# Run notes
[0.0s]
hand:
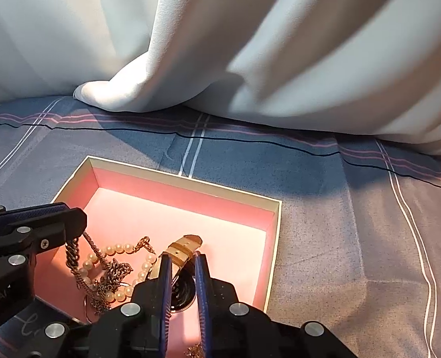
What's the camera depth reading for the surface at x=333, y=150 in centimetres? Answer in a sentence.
The camera depth at the surface at x=333, y=150 is 32.6 centimetres.
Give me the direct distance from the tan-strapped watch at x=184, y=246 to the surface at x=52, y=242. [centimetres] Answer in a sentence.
In the real scene, the tan-strapped watch at x=184, y=246 and the surface at x=52, y=242 are separated by 9.4 centimetres, point to point.
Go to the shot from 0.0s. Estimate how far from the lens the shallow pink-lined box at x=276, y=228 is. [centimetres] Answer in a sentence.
Seen from the camera, the shallow pink-lined box at x=276, y=228 lies at a depth of 19.4 centimetres.
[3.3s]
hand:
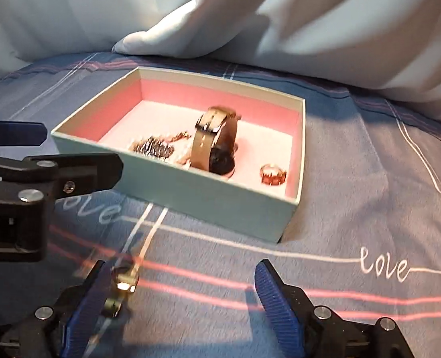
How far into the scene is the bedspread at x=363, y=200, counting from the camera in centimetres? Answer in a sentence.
The camera sees the bedspread at x=363, y=200 at a depth of 19.7 centimetres.
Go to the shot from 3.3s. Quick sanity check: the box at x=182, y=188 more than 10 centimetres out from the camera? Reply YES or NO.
YES
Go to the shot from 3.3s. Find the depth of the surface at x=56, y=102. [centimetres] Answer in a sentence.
From the lens, the surface at x=56, y=102 is about 30.6 centimetres away.
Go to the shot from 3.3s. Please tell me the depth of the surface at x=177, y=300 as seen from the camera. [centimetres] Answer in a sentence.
The depth of the surface at x=177, y=300 is 13.5 centimetres.
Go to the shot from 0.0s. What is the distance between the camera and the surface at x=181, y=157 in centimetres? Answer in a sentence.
The surface at x=181, y=157 lies at roughly 30.7 centimetres from the camera.
